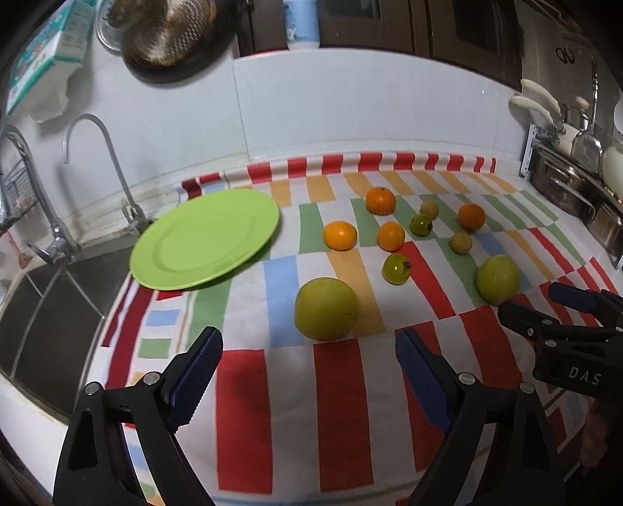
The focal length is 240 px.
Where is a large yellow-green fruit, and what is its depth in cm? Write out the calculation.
Location: (327, 304)
Endpoints: (325, 341), (328, 277)
Size in the image = √((328 − 325)² + (341 − 277)²) = 64 px
True size ≈ 4.7 cm
Distance from the camera = focal length × true size ÷ size in the image = 240 × 4.7 ÷ 64 = 17.6 cm
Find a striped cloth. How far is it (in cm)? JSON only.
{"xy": [295, 420], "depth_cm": 14.0}
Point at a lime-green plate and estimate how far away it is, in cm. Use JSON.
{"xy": [208, 236], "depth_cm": 30.7}
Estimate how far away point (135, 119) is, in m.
0.309
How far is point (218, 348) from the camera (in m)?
0.104
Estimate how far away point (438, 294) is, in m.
0.207
